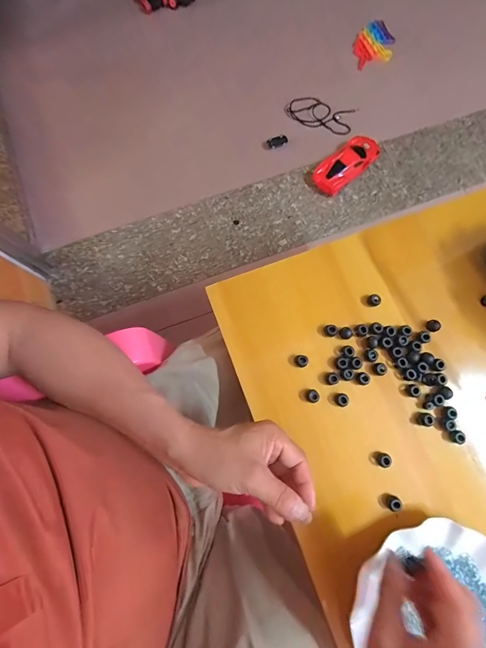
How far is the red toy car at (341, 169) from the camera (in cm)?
99.8
